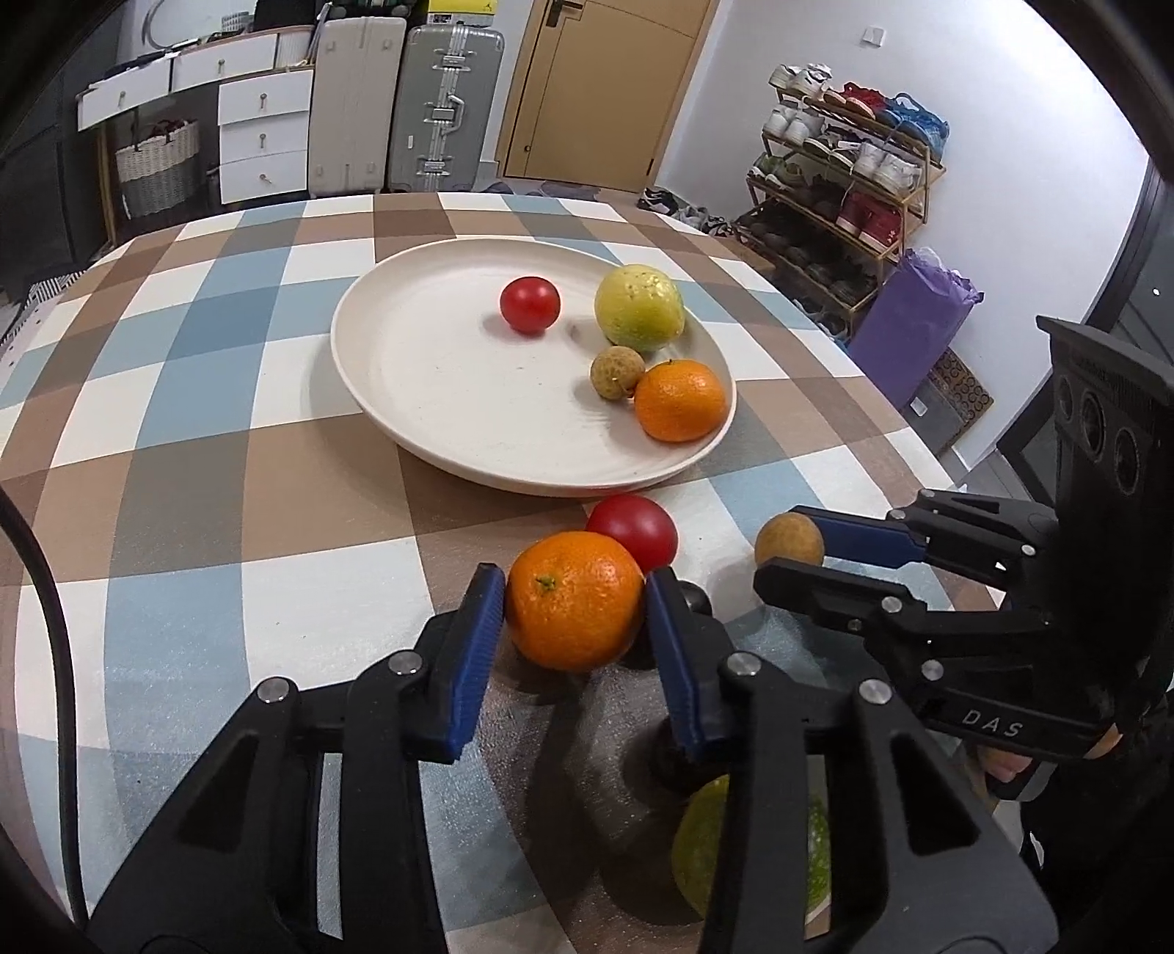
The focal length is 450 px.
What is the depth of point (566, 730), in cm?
12.1
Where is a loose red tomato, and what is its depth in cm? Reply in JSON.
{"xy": [635, 527], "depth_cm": 14.6}
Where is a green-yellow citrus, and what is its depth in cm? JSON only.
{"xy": [641, 306], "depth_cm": 22.5}
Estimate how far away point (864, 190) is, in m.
1.105
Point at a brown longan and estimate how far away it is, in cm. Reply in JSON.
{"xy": [615, 373], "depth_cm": 20.3}
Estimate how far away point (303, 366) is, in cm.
19.2
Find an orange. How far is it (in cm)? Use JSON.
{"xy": [680, 401], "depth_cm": 18.7}
